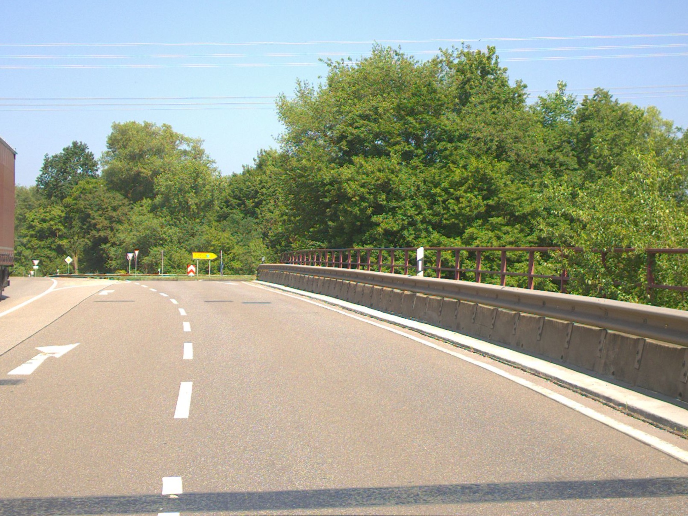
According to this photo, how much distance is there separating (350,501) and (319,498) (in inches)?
7.7

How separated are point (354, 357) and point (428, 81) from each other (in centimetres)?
4629

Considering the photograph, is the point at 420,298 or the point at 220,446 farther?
the point at 420,298

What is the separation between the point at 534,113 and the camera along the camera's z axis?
219 ft

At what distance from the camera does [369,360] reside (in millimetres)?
17897

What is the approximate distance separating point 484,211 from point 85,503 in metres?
52.4

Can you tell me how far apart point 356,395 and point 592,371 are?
3009mm

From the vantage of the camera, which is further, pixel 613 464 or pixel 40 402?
pixel 40 402

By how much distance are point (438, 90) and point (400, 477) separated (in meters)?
54.6

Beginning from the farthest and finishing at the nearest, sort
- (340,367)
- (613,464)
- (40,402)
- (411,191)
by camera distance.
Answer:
(411,191)
(340,367)
(40,402)
(613,464)

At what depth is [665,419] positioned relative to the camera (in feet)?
38.7

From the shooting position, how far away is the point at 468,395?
13.9 meters

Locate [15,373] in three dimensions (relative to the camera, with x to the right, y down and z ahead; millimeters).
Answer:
(-3586, 1245, 16050)

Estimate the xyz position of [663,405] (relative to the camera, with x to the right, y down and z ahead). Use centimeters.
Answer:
(270, 124, 1248)

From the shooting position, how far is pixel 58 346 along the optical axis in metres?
19.8

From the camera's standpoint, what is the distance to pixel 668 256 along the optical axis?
17.0 m

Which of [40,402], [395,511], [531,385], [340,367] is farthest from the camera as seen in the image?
[340,367]

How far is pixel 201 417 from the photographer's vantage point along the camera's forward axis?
484 inches

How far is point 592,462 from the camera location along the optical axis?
32.2ft

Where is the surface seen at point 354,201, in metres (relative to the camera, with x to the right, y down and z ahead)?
(0.44, -2.39, 62.08)

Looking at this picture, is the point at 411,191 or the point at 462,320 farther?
the point at 411,191

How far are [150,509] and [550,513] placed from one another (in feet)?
7.21

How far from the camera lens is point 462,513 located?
8046 mm
